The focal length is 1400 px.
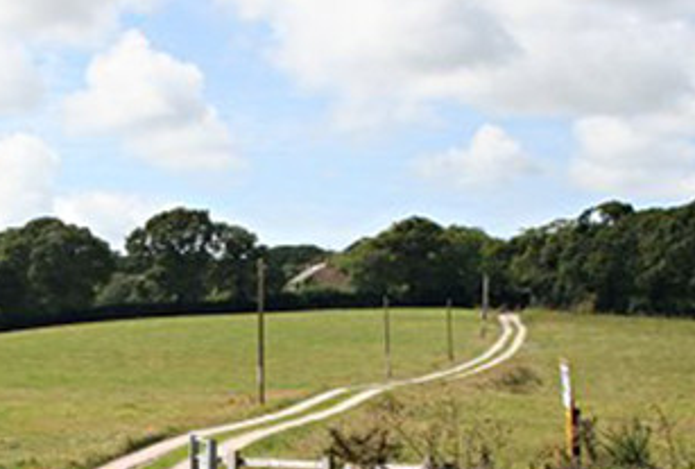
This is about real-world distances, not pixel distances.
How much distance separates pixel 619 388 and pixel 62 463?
1829 inches

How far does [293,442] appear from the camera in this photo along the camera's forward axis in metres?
43.0

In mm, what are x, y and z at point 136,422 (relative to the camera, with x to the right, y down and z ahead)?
(-8306, 7426, 54578)

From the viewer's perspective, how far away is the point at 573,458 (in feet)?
46.5

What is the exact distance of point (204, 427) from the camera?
50153 mm

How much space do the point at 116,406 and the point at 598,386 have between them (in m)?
27.6

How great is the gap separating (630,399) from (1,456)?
38.2 meters

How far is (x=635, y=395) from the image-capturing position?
7235cm

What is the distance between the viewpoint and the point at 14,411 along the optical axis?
62303mm

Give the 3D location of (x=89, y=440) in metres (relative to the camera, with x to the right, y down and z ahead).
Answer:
(-8.40, 6.71, 44.83)

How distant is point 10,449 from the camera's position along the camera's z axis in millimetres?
42322

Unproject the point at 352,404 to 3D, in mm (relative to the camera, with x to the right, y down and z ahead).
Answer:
(199, 7273, 59847)

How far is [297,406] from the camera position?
197 feet

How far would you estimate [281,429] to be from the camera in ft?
155

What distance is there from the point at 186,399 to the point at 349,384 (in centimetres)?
1054

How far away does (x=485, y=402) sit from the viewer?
60.8 metres
